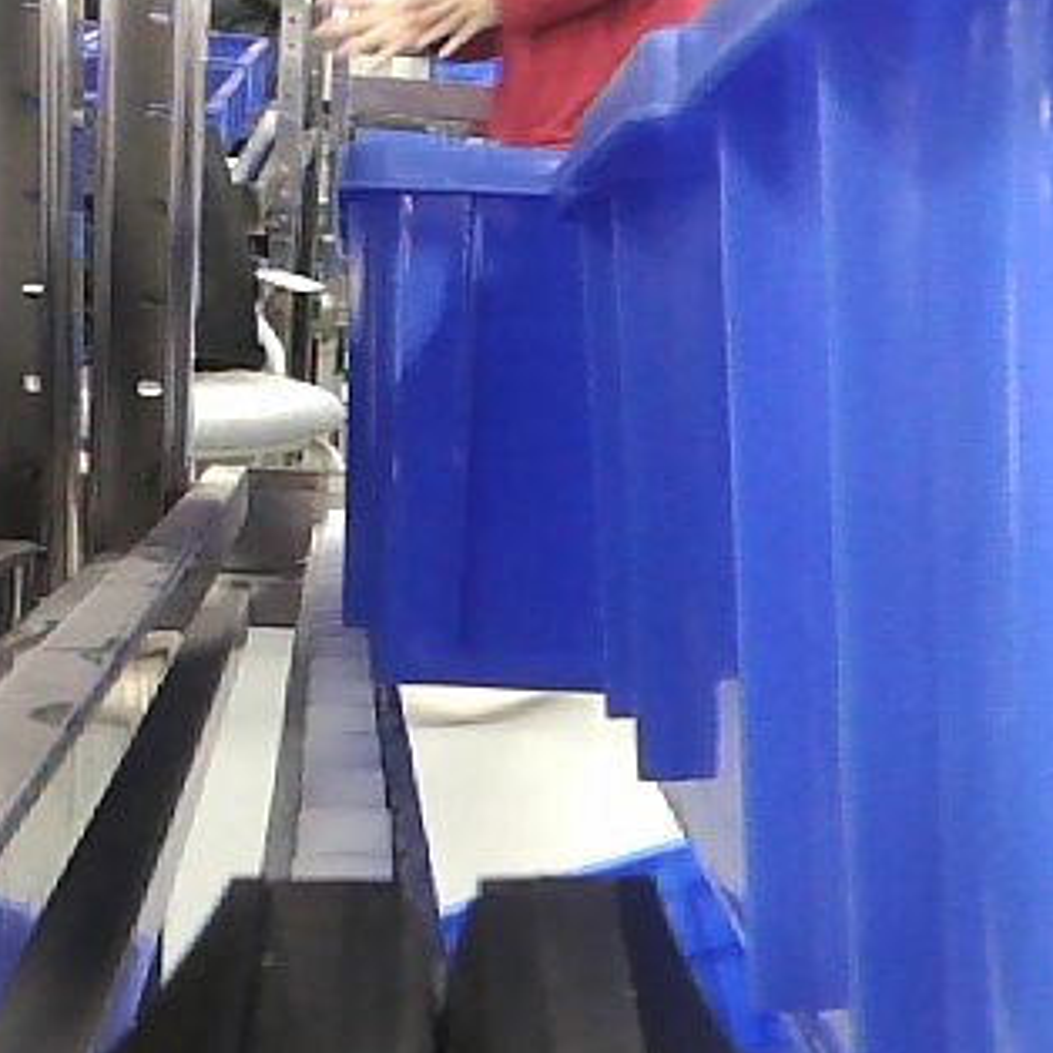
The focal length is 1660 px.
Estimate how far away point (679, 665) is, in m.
0.342
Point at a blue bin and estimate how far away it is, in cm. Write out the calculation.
Pixel: (467, 437)
Edges: (468, 141), (473, 681)
Size in the image = sqrt((473 - 468)^2 + (681 - 141)^2) = 540 px
Actual size ≈ 17.0 cm
Depth = focal length * actual size / size in the image = 1660 * 17.0 / 540 = 52.3 cm
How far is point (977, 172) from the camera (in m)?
0.168
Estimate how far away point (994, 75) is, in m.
0.165
